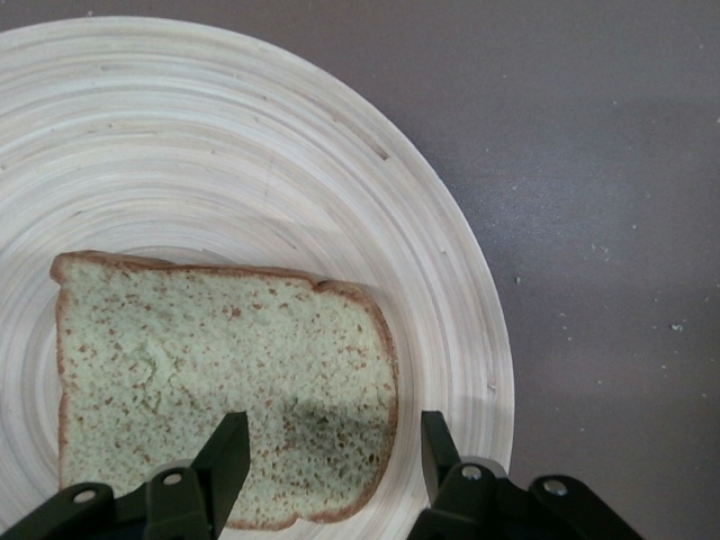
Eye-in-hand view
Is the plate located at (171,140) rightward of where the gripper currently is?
No.
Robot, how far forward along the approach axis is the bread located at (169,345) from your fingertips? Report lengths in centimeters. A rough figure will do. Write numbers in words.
Two centimetres.
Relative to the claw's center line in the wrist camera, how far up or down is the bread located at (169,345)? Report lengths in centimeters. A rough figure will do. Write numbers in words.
Up: three centimetres.
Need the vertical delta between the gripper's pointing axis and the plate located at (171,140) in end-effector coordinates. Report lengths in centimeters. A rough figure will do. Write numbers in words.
Up: eleven centimetres.
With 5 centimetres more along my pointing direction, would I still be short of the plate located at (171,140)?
No.
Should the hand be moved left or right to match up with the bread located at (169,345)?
Left.
